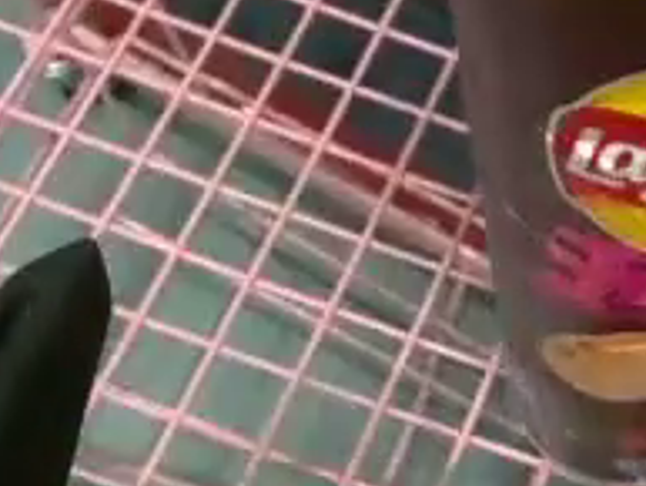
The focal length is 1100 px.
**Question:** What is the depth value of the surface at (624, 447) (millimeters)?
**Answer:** Approx. 245 millimeters

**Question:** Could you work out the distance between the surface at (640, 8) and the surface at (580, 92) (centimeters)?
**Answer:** Approx. 2 centimeters

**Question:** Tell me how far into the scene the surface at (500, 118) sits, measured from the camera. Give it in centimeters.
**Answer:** Approx. 15 centimeters

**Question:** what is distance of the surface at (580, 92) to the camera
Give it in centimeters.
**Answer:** Approx. 14 centimeters

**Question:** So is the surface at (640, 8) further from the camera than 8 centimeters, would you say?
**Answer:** Yes

